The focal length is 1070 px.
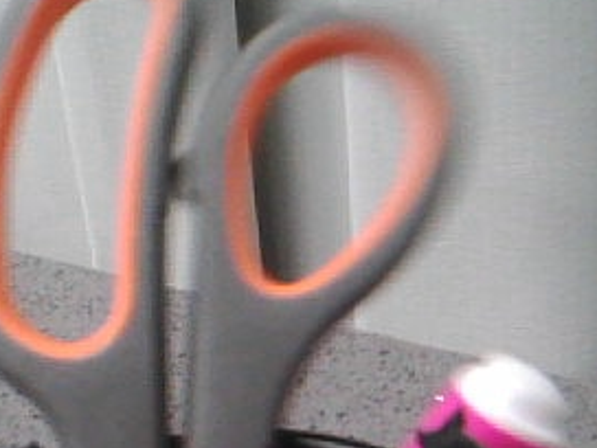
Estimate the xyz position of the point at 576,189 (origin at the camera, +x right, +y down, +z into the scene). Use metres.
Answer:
(0.086, -0.011, 0.340)

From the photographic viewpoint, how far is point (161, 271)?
0.161 metres

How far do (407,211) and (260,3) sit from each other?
22.7 cm

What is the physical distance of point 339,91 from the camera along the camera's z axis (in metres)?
0.349

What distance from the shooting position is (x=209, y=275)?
0.166m

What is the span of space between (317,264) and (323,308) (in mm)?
258

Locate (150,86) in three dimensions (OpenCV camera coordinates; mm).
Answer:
(-24, -22, 175)

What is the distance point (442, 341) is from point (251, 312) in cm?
22.5

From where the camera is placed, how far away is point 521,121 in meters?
0.334

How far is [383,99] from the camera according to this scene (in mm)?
344

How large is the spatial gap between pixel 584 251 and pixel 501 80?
0.205 ft

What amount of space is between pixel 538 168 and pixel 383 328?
84 millimetres

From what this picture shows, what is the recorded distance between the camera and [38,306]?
0.410 meters

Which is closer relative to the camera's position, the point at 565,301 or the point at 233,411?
the point at 233,411

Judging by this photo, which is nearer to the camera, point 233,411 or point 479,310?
point 233,411

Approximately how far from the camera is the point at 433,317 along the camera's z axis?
0.374m

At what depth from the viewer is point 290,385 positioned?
0.531ft

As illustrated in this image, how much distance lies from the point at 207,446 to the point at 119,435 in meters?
0.015

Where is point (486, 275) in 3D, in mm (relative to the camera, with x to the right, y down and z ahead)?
(62, 17, 359)

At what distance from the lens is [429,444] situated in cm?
11.6
